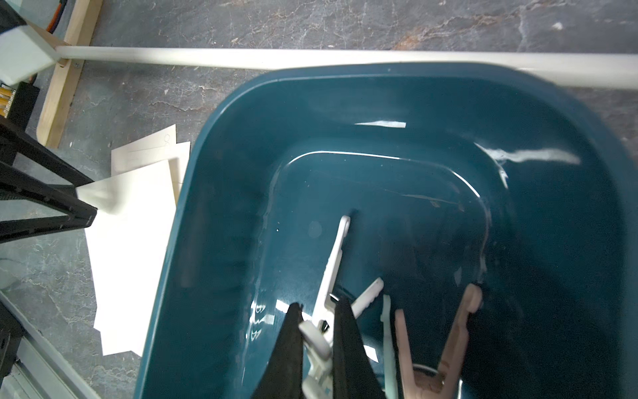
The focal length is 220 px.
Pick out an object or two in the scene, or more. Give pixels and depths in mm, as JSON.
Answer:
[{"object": "teal tray", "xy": [213, 138], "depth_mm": 118}, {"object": "white clothespin", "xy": [333, 262], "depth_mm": 142}]

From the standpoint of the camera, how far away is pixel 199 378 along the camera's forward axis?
0.134 metres

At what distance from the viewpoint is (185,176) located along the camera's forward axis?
0.116 metres

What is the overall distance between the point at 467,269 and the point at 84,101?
0.436 meters

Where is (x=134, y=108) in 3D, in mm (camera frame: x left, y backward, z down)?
(199, -247, -88)

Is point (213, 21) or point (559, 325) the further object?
point (213, 21)

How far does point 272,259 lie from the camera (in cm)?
16.1

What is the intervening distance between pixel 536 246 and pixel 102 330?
0.343 meters

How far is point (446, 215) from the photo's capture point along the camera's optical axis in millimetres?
128

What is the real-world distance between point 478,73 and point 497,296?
0.329ft

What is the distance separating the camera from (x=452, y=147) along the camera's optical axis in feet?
0.399

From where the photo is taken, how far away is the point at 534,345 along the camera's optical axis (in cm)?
9.0

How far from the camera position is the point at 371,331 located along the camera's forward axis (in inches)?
5.25

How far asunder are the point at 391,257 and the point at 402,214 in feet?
0.082

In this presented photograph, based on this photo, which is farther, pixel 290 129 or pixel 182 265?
pixel 290 129

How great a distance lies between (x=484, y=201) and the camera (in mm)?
122

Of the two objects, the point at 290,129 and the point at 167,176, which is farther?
the point at 167,176

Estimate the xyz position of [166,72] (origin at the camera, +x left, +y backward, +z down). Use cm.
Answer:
(15.7, -23.8, -12.1)
